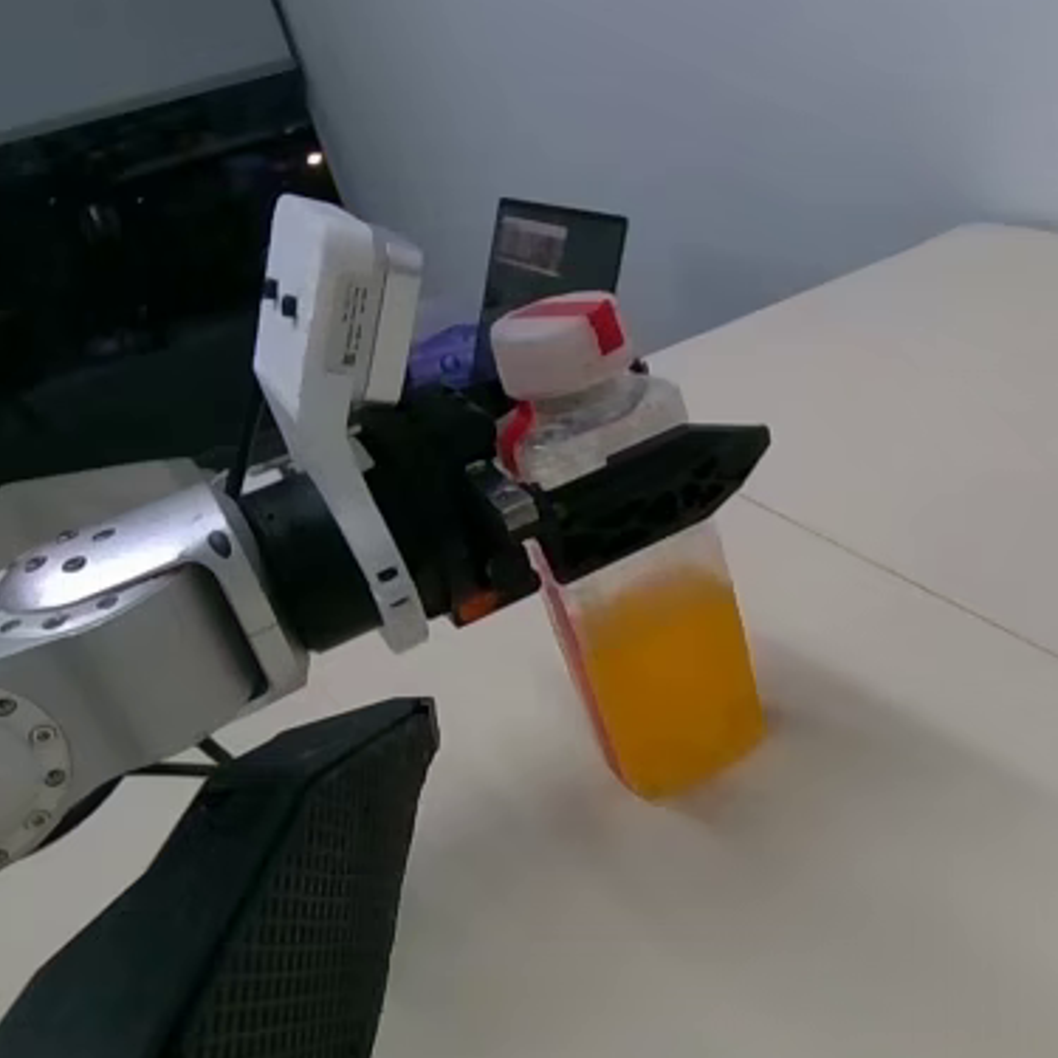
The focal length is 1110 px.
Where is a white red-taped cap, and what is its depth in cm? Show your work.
Pixel: (557, 345)
Opposite edges: (496, 368), (622, 326)
Size in pixels = sqrt((622 - 496)^2 + (368 - 326)^2) = 133 px
True size ≈ 3.5 cm
Distance from the camera = focal length * true size / size in pixels = 1110 * 3.5 / 133 = 29.2 cm
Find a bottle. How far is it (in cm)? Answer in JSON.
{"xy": [650, 633], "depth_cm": 34.7}
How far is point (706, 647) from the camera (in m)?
0.363
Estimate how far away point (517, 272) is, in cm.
100.9
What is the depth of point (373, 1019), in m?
0.083
